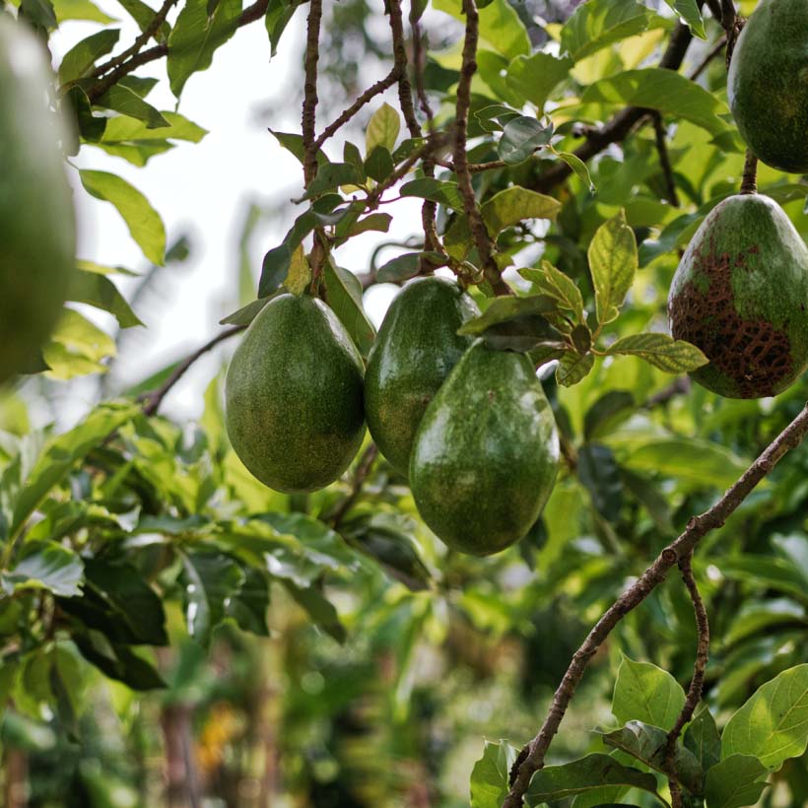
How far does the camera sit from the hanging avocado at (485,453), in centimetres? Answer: 87.5 centimetres
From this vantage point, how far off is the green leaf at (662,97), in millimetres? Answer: 1214 millimetres
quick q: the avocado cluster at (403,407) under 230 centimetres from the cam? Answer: yes
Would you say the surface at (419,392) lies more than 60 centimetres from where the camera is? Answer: yes
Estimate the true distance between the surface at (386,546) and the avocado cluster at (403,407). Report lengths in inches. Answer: 20.9 inches
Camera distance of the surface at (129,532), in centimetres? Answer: 130.5 centimetres
